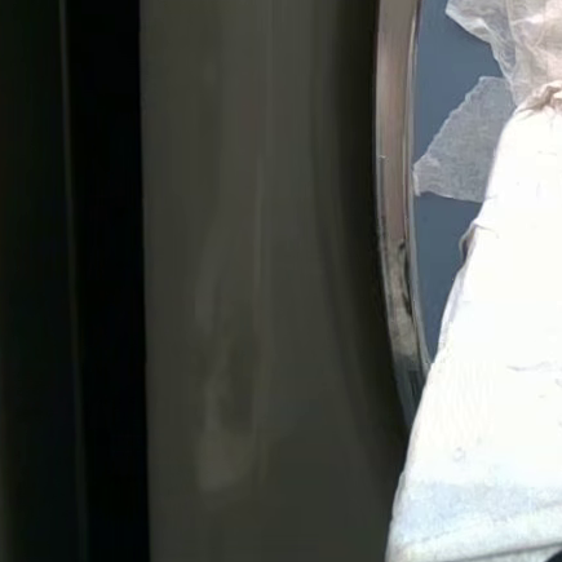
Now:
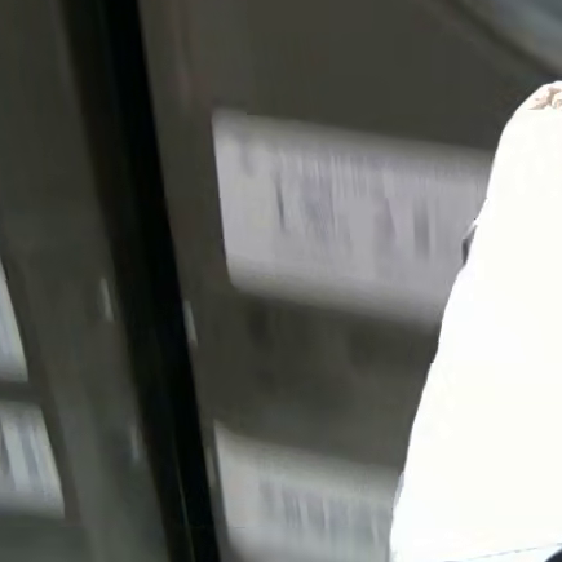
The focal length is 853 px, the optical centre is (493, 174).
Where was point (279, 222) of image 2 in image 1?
out of view
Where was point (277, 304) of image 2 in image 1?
out of view
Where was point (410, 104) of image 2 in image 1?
out of view
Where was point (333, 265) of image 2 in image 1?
out of view
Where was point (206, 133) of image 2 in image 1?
out of view
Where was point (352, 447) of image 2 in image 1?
out of view
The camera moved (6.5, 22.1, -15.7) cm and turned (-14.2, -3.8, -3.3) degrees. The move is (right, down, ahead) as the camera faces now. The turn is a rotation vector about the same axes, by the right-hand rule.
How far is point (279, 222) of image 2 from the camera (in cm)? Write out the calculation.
Match in image 1: out of view, so can't triangulate
Depth by eye ≈ 45.5 cm
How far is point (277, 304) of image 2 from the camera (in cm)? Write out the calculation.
Match in image 1: out of view, so can't triangulate
Depth by eye ≈ 48.5 cm
